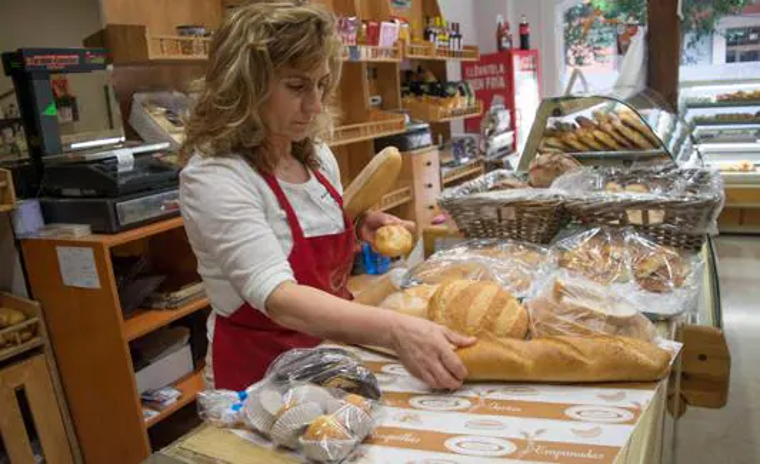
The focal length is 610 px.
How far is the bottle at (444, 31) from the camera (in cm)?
385.4
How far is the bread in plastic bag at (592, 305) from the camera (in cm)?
98.5
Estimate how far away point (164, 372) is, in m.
2.219
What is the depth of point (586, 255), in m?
1.313
